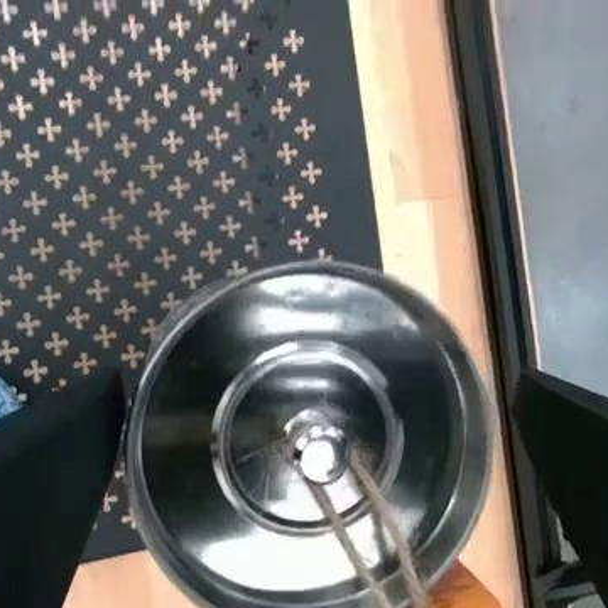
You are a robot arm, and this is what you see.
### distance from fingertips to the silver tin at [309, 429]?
Estimated at 0.8 centimeters.

